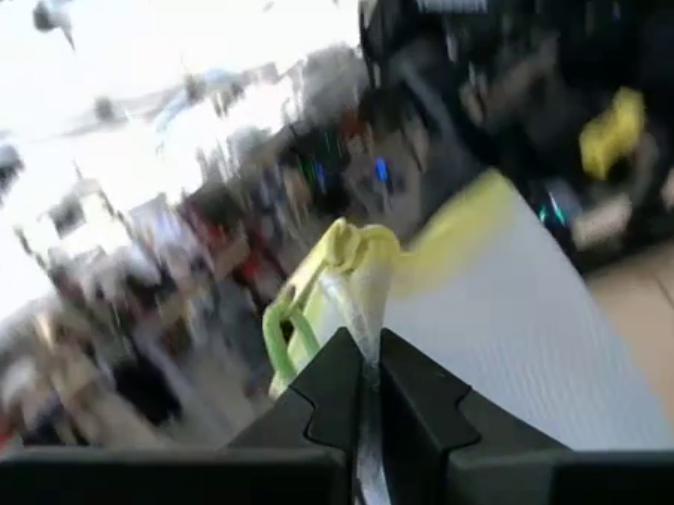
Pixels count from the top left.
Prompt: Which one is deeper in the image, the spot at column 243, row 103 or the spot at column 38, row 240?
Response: the spot at column 243, row 103

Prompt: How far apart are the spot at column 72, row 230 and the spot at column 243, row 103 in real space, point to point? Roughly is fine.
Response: 1.9 meters

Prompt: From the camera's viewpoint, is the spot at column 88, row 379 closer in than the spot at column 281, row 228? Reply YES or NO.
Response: YES

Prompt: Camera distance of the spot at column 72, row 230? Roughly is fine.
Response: 3.9 meters

